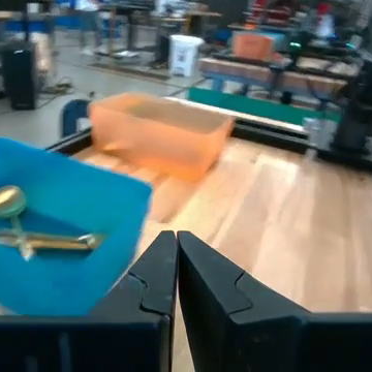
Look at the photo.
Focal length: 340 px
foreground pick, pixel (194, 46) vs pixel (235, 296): pixel (235, 296)
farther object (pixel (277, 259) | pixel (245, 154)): pixel (245, 154)
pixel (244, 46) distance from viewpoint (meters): 1.69
